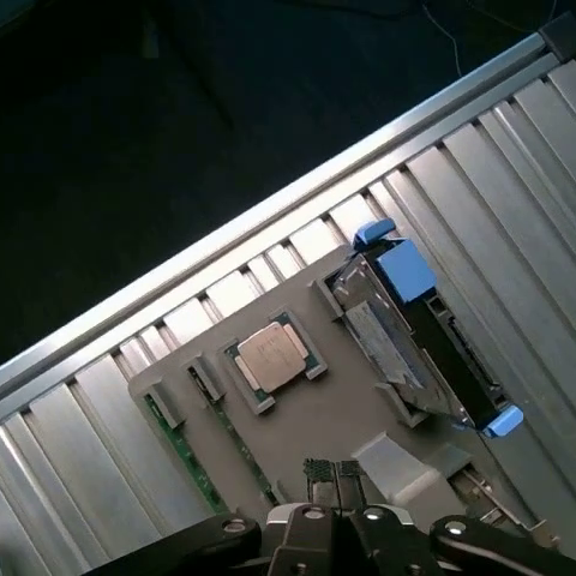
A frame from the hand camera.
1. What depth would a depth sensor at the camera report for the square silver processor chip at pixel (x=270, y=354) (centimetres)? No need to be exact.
Around 35 centimeters.
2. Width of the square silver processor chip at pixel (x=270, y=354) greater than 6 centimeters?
No.
